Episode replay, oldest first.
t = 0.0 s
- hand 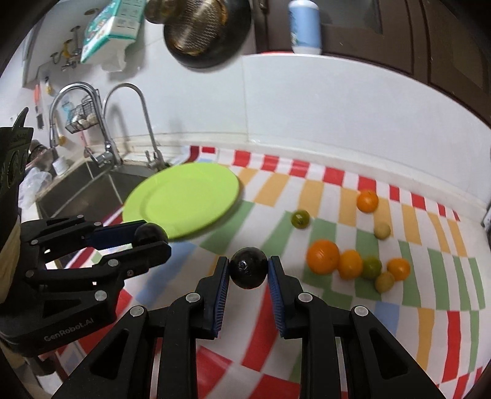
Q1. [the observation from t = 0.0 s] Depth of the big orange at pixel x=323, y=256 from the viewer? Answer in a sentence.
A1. The camera depth at the big orange at pixel x=323, y=256 is 19.2cm.

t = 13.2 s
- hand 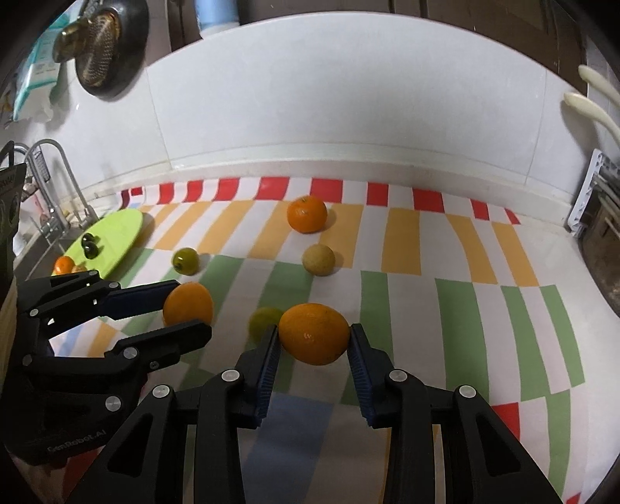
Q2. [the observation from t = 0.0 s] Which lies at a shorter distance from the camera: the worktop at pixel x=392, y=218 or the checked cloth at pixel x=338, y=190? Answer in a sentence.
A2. Of the worktop at pixel x=392, y=218 and the checked cloth at pixel x=338, y=190, the shallower in depth is the worktop.

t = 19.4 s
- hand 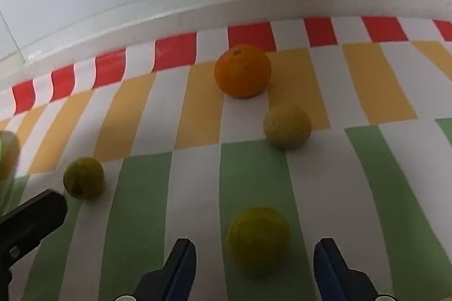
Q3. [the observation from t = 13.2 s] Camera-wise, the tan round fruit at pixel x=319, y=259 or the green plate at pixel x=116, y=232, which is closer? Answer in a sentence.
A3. Of the tan round fruit at pixel x=319, y=259 and the green plate at pixel x=116, y=232, nearest the camera position is the tan round fruit.

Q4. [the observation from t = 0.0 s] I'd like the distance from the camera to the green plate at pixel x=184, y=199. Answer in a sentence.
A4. In camera coordinates, the green plate at pixel x=184, y=199 has a depth of 33.1cm.

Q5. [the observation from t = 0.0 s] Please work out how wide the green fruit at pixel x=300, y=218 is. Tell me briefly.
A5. Width-wise, the green fruit at pixel x=300, y=218 comes in at 2.8cm.

